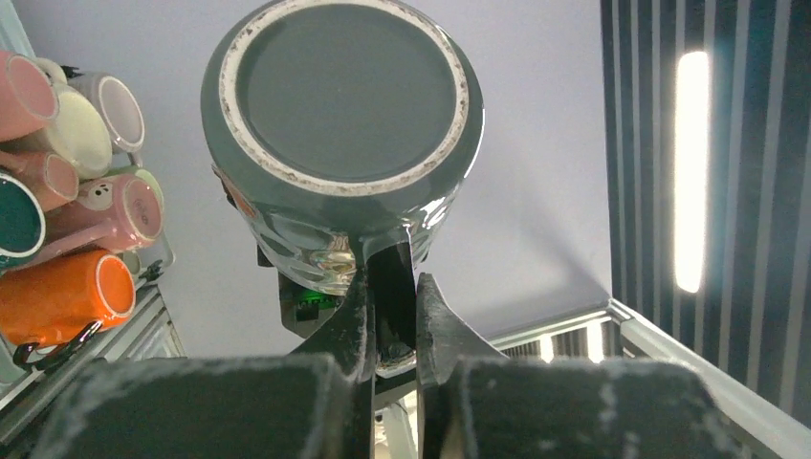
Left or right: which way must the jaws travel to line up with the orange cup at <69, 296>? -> left
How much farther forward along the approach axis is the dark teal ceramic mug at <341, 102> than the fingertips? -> roughly 2.2 cm
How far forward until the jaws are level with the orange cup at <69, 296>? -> roughly 12.0 cm
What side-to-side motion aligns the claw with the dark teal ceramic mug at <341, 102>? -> left: 1.7 cm
